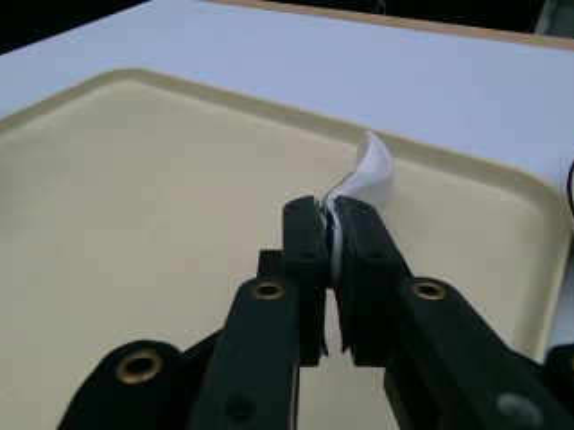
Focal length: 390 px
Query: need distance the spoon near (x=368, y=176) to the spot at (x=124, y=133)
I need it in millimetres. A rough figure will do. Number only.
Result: 205
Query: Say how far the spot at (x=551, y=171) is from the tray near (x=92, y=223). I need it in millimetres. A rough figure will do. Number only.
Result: 275
